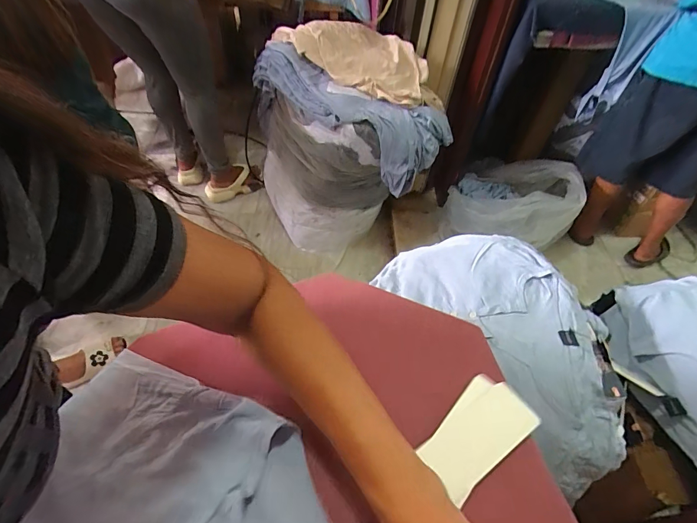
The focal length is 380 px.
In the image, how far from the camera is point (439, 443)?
32.1cm

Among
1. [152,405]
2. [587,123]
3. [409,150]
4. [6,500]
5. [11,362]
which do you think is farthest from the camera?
[587,123]

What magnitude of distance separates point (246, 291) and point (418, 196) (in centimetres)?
148.1

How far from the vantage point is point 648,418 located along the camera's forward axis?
2.138 feet

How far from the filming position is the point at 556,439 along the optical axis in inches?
19.78

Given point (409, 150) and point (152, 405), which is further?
point (409, 150)

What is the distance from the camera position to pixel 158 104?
57.64 inches

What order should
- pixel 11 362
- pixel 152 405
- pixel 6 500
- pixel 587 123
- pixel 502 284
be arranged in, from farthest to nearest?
pixel 587 123 → pixel 502 284 → pixel 152 405 → pixel 6 500 → pixel 11 362

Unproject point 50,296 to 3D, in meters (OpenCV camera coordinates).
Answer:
(-0.152, 0.018, 0.192)

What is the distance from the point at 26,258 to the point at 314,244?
1372 mm

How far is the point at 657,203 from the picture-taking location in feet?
4.722

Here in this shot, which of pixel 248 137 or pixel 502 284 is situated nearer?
pixel 502 284

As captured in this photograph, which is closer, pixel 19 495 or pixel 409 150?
pixel 19 495

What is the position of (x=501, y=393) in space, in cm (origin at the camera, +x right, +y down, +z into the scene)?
(14.1, 12.2, 35.0)

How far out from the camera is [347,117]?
43.44 inches

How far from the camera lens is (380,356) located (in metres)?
0.389

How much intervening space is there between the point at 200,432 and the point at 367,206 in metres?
1.253

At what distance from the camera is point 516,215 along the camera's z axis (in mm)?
1347

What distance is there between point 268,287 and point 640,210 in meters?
1.747

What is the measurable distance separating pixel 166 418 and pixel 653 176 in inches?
68.07

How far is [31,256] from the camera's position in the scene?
0.174 m

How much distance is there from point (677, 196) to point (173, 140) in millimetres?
1993

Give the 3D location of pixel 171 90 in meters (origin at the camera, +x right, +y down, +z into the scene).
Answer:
(-0.647, -0.623, 1.381)
